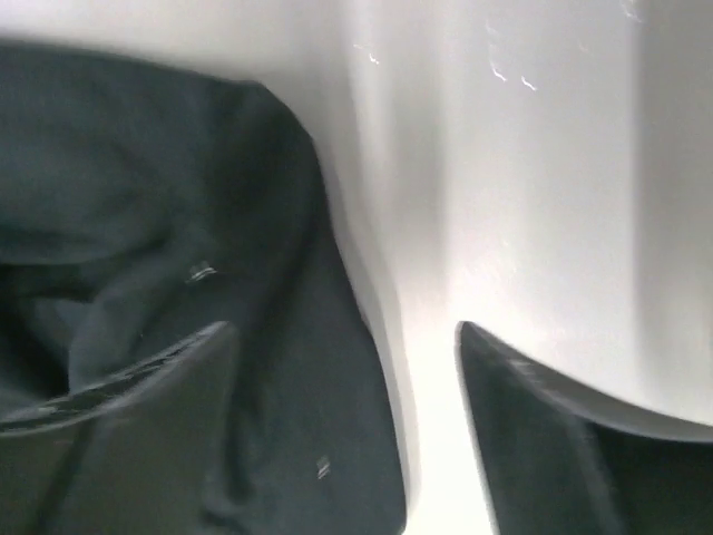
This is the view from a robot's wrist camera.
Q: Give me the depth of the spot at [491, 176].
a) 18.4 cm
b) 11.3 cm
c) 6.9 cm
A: a)
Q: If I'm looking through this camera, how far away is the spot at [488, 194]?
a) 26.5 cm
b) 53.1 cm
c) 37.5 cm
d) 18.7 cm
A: d)
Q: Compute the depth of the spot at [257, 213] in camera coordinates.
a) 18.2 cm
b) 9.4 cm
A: a)
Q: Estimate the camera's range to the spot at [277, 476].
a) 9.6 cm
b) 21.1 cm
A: b)
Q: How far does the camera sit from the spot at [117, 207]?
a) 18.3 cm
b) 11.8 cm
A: a)
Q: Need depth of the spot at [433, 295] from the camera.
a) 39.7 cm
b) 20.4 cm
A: b)
